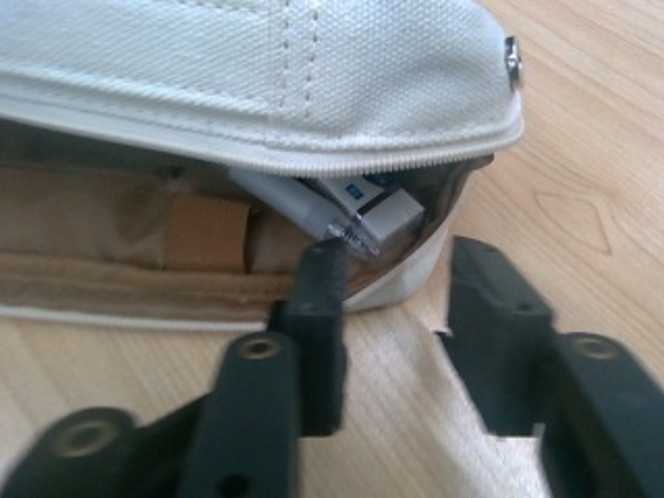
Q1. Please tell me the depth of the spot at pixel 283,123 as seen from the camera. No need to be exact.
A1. It's roughly 0.09m from the lens.

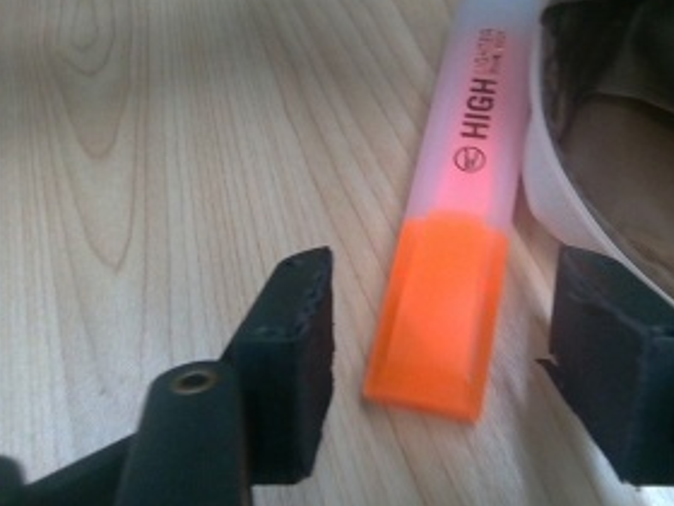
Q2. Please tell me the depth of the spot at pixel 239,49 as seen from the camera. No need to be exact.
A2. It's roughly 0.17m from the lens.

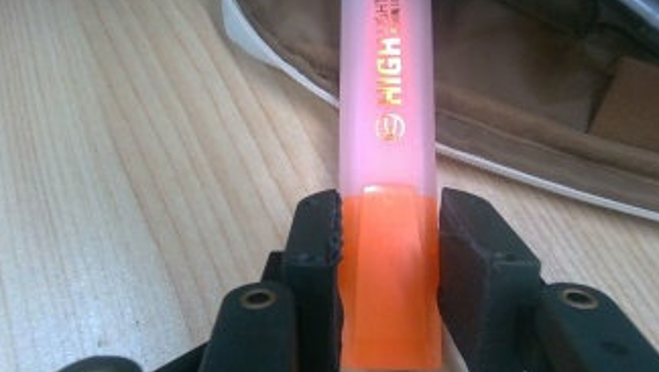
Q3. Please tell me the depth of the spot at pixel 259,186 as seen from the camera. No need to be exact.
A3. It's roughly 0.13m from the lens.

